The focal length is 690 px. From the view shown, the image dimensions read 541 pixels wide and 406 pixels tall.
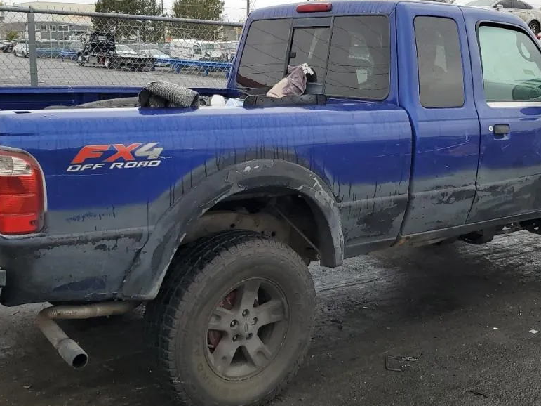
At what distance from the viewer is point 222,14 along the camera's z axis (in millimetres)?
32564

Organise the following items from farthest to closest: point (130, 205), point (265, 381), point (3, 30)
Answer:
point (3, 30), point (265, 381), point (130, 205)

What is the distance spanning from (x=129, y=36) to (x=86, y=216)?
5.29 metres

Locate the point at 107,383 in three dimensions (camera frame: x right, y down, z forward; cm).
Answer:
(-89, 99, 377)

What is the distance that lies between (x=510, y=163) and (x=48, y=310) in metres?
3.03

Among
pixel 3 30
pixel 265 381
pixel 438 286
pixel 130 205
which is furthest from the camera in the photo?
pixel 3 30

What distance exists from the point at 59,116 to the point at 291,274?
1.38 meters

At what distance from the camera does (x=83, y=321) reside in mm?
4507

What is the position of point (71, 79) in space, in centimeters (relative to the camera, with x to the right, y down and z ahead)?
(-211, -131, 735)

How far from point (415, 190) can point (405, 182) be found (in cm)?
10

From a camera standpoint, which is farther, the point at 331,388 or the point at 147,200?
the point at 331,388

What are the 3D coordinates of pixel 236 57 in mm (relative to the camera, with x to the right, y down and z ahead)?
(-253, -1095, 5195)

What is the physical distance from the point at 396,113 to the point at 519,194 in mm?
1365

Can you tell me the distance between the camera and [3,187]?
275 cm

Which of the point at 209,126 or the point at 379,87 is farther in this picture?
the point at 379,87

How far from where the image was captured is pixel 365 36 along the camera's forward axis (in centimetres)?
414

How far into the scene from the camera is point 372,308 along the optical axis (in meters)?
5.01

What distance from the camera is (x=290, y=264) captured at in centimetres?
348

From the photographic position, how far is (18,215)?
277 centimetres

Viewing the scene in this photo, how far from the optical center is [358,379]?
3.90m

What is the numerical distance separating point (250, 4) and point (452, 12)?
971 inches

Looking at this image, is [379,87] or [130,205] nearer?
[130,205]

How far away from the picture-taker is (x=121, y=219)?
2971mm
